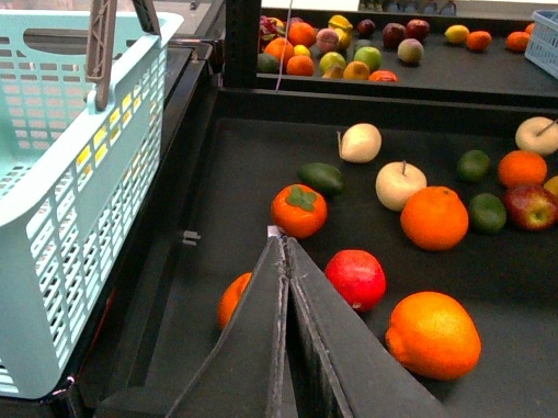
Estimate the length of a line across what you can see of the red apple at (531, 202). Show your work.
Actual size: about 7.5 cm
Edge pixels: (531, 184), (531, 230)
Size in the image = 230 - 184 = 46 px
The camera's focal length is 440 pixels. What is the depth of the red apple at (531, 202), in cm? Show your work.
Depth = focal length * actual size / size in the image = 440 * 7.5 / 46 = 71.7 cm
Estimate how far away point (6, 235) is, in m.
0.201
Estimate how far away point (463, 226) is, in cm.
64.9
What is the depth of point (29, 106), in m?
0.540
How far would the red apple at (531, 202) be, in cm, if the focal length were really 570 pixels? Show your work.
Depth = focal length * actual size / size in the image = 570 * 7.5 / 46 = 92.9 cm
